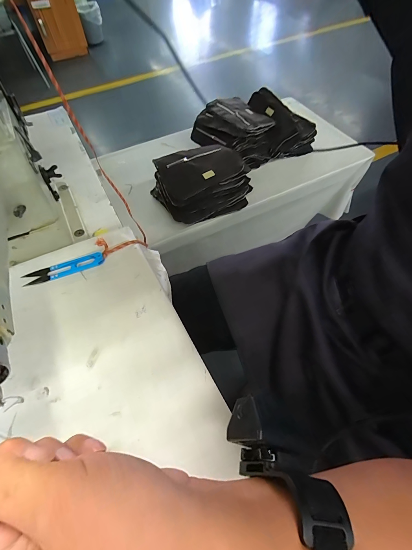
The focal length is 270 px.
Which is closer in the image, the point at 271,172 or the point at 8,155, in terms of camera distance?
the point at 8,155

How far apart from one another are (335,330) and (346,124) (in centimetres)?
219.7

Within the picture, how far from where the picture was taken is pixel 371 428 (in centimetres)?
35.1

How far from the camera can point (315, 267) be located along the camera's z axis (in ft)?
1.425

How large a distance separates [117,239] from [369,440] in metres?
0.425

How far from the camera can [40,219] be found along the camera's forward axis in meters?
0.347

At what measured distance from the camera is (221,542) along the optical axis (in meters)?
0.123

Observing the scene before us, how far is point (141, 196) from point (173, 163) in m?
0.181

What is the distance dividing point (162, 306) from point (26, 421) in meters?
0.172

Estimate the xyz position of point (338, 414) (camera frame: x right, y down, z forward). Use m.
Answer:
(0.179, 0.188, 0.370)

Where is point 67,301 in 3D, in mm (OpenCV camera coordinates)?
(-169, 33, 335)

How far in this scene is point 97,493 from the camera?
0.114 m

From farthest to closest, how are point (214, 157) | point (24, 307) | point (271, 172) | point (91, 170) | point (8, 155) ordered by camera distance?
point (271, 172), point (214, 157), point (91, 170), point (24, 307), point (8, 155)

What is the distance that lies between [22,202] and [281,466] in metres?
0.364

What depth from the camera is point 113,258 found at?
366 mm

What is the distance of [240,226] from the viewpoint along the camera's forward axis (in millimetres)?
812

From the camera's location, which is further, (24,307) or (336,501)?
(24,307)

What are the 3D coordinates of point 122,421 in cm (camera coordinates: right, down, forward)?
(-8.0, 13.9, 26.1)

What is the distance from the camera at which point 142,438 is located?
0.248 m

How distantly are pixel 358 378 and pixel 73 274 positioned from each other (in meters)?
0.407

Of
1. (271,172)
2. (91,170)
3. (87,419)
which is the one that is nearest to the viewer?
(87,419)

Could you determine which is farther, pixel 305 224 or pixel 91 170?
pixel 305 224

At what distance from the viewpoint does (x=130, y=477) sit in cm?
12.4
